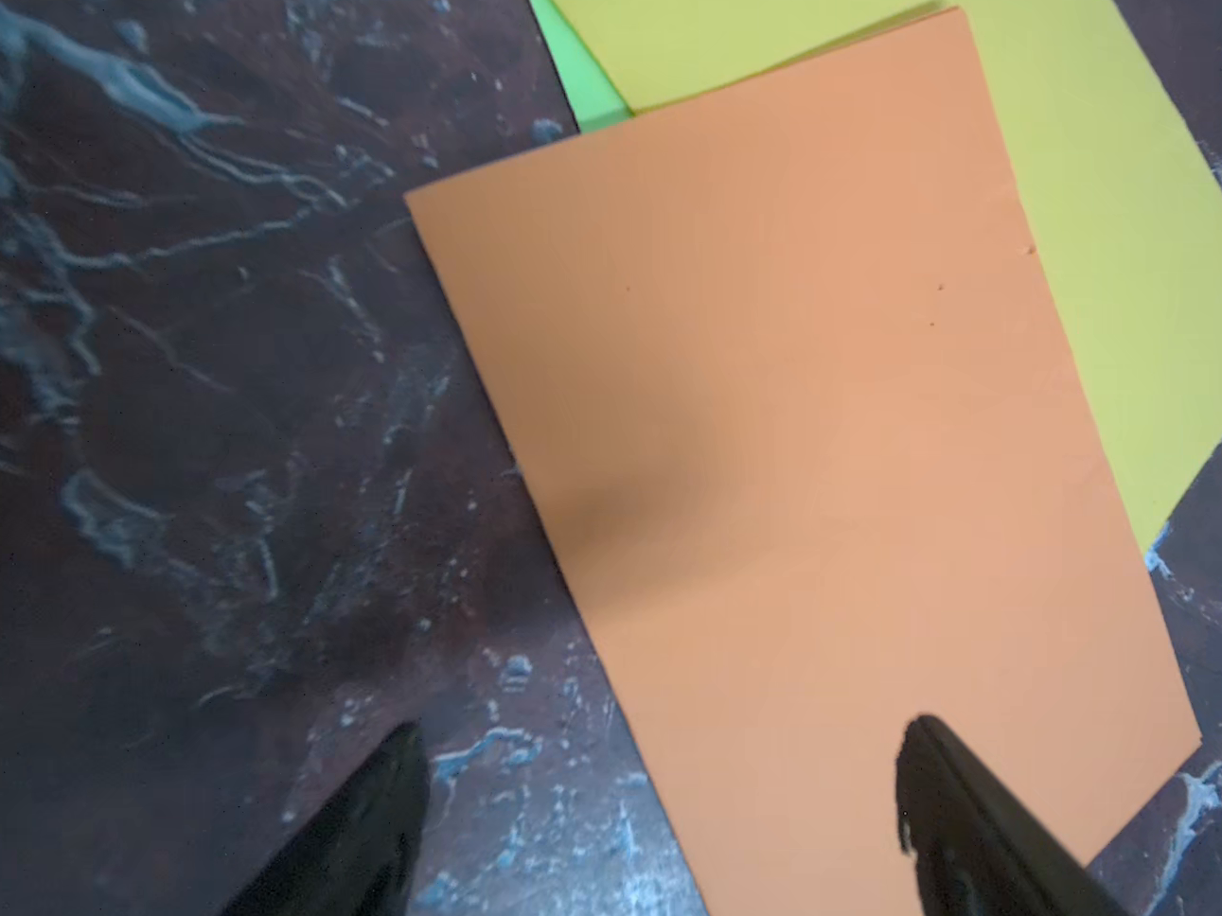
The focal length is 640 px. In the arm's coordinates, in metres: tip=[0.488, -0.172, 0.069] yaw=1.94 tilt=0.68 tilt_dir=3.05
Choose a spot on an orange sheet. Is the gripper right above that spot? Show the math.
Orange sheet: at (793, 457)
Where the gripper would land: (601, 665)
Error right in the picture ≈ 0.046 m
Error up in the picture ≈ 0.040 m
Picture right, in the arm's axes = (cos(yaw), sin(yaw)) = (cos(1.94), sin(1.94)) = (-0.361, 0.933)
Picture up, in the arm's axes = (-sin(yaw), cos(yaw)) = (-0.933, -0.361)
Move = error right * picture right + error up * picture up = 0.046 * (-0.361, 0.933) + 0.040 * (-0.933, -0.361) = (-0.054, 0.028) m
Goal = tip + move = (0.488, -0.172) + (-0.054, 0.028) = (0.434, -0.144) m
Distance to move = sqrt((-0.054)^2 + 0.028^2) = 0.061 m
Lined up (within 0.02 m)? 0.061 >= 0.02, so no
